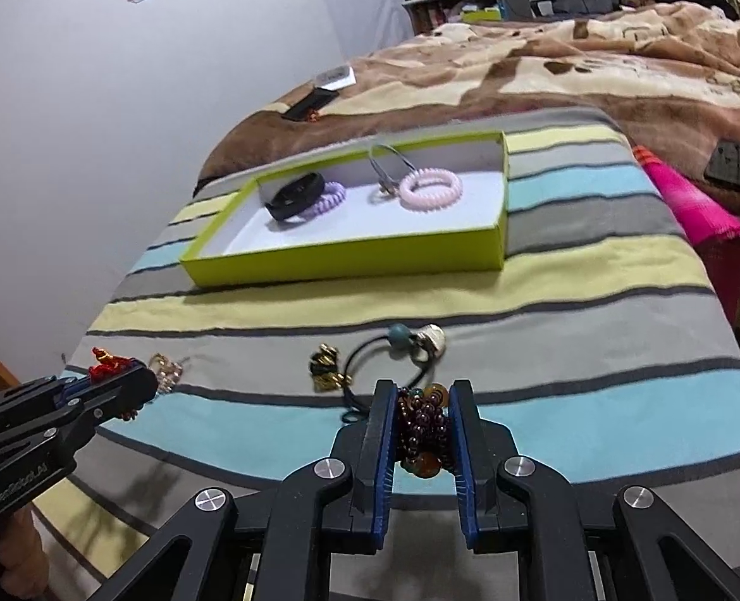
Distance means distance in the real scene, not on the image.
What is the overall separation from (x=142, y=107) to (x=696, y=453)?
5.820 ft

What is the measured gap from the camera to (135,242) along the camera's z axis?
4.608 ft

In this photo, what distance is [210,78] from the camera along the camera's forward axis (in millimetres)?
1417

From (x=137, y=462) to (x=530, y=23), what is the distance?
1875mm

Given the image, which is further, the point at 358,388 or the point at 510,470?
the point at 358,388

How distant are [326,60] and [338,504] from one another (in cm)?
221.4

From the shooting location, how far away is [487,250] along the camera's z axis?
0.22 m

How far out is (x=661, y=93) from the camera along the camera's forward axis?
1.523 feet

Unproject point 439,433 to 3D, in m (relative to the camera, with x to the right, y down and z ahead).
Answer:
(0.019, 0.038, 0.106)

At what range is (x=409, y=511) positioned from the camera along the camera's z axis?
0.480 feet

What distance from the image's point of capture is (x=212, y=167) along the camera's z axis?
907 mm

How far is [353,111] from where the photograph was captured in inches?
32.51

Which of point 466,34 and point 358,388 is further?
point 466,34

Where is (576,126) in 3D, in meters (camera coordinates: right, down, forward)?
(0.211, -0.184, 0.336)

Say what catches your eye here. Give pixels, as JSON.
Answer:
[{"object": "dark beaded bracelet", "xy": [422, 424]}]

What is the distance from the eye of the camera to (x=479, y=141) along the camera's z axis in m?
0.32

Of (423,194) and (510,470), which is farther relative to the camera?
(423,194)

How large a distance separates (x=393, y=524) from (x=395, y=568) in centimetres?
2.0
